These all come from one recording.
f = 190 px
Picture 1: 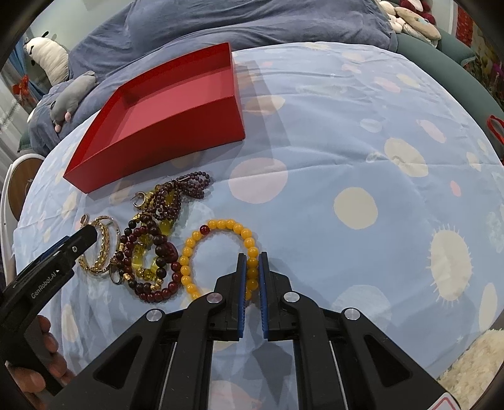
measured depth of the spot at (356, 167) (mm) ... 145
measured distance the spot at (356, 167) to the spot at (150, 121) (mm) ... 277
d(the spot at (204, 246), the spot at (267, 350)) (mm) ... 86
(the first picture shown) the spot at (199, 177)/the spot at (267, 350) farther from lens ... spot at (199, 177)
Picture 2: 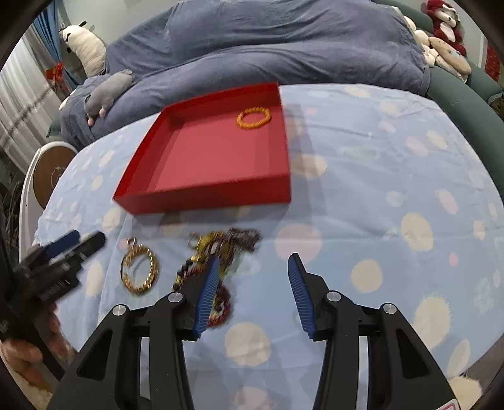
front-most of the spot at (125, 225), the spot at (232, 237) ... spot at (232, 237)
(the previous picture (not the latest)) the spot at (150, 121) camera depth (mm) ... 241
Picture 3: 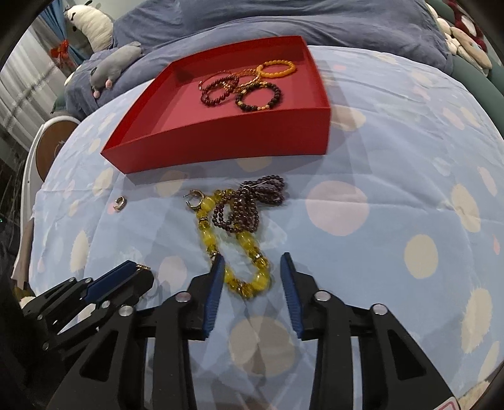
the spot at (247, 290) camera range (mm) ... 123
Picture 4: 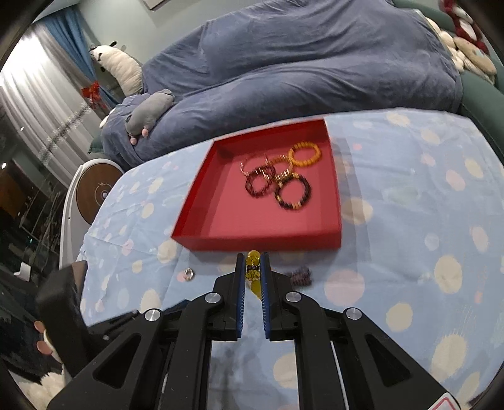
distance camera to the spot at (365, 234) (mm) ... 221
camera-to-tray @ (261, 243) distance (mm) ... 239
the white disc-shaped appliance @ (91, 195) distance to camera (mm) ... 949
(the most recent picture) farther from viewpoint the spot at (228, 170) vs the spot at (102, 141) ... spot at (102, 141)
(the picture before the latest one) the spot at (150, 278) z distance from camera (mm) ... 131
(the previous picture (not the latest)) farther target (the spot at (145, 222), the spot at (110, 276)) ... spot at (145, 222)
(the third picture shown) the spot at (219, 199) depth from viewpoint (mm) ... 157
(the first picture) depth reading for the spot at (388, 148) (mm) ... 149
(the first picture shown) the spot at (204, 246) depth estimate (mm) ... 140
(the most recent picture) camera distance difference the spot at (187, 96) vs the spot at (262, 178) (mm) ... 867
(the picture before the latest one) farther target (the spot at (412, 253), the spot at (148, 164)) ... spot at (148, 164)
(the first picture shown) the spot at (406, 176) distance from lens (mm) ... 133
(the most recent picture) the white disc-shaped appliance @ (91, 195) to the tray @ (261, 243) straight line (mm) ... 1287
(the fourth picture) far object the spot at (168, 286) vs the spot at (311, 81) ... spot at (311, 81)
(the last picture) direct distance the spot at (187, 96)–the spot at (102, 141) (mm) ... 722
